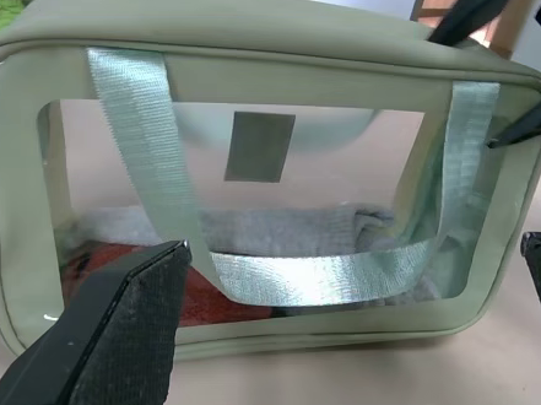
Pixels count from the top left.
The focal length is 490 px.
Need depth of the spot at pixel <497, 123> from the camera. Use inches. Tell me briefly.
Roughly 8 inches from the viewpoint.
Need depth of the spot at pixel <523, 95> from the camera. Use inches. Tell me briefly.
Roughly 8 inches from the viewpoint.
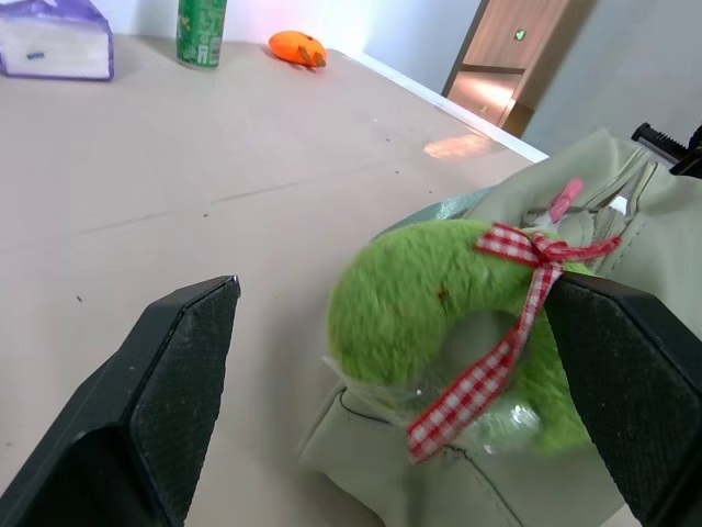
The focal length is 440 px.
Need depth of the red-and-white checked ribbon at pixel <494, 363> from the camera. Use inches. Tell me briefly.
Roughly 4 inches from the viewpoint.
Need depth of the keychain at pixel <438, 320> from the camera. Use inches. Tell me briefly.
Roughly 4 inches from the viewpoint.
